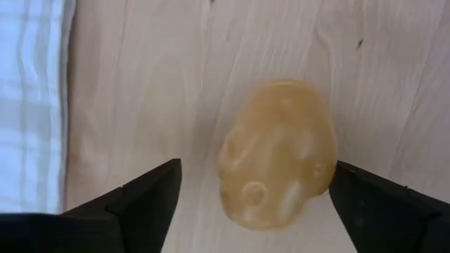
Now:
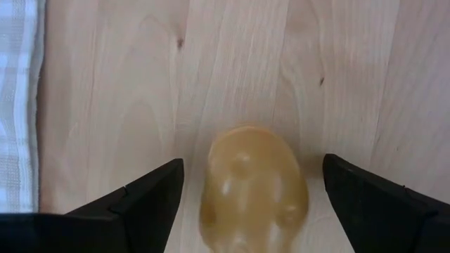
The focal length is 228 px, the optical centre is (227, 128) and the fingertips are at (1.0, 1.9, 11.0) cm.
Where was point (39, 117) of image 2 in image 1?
[70, 67]
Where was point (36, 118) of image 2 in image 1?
[68, 68]
